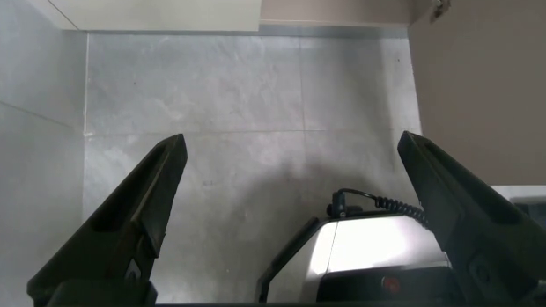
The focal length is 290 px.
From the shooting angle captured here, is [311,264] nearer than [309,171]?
Yes

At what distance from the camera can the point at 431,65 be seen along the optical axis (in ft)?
2.20

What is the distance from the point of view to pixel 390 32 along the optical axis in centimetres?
78.0

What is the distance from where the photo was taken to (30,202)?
0.55 m

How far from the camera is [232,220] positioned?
0.75 meters

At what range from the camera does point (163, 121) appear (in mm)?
759

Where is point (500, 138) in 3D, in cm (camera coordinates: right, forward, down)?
(41.7, 51.9, -2.7)

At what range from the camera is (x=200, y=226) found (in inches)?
29.11

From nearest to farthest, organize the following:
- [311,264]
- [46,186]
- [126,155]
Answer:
[311,264] → [46,186] → [126,155]

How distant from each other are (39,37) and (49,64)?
2.22 inches

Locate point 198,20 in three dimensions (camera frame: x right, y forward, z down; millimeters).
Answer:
(-164, 631, -294)

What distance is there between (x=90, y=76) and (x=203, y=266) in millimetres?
578

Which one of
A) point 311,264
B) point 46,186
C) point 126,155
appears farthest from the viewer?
point 126,155

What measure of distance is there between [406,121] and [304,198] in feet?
1.23

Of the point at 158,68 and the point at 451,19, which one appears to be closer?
the point at 451,19

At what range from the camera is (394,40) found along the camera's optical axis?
858 mm

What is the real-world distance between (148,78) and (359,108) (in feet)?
1.93

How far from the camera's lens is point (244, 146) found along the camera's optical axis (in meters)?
0.77

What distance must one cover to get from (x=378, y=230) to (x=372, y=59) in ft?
1.77

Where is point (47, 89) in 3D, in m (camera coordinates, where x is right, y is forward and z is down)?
(-0.477, 0.602, -0.136)

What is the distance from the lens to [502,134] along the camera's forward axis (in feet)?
1.69

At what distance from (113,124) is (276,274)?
1.861 feet
